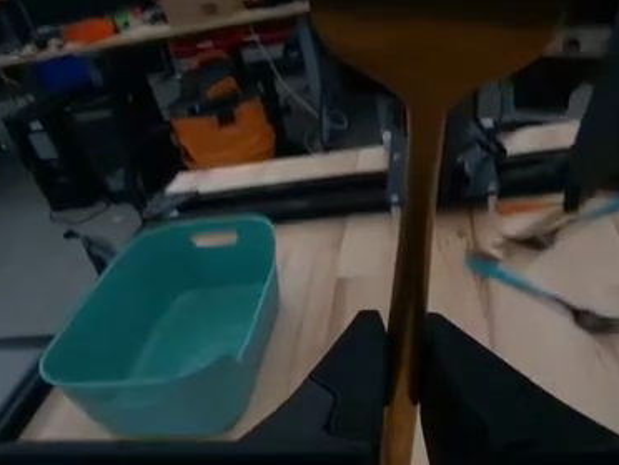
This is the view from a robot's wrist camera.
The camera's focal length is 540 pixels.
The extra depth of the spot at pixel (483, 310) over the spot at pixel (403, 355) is 36.1 centimeters.
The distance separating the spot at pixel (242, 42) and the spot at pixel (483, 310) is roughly 315.8 centimeters.
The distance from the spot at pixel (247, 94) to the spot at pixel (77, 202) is 120.2 centimeters.
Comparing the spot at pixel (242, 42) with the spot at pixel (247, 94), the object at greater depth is the spot at pixel (242, 42).
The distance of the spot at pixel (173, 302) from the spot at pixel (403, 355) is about 48.9 centimeters.
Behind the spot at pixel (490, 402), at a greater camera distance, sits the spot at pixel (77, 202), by 314.2 centimeters.
